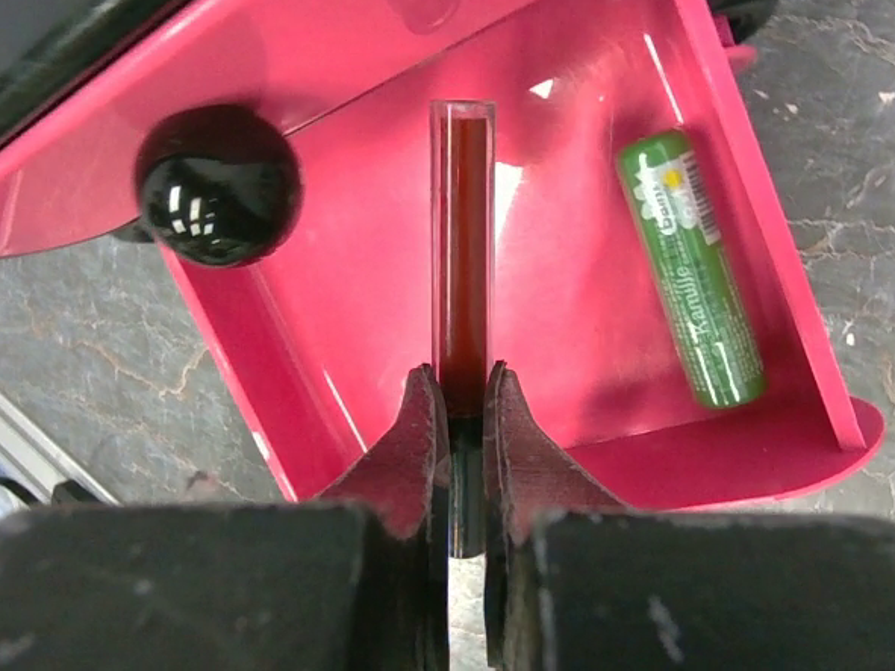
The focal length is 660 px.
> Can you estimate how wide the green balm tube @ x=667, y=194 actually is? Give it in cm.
Around 1.7 centimetres, I'd say.
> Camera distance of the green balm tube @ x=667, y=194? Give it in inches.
Estimated at 6.0 inches.
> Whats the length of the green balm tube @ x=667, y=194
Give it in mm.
Estimated 68 millimetres.
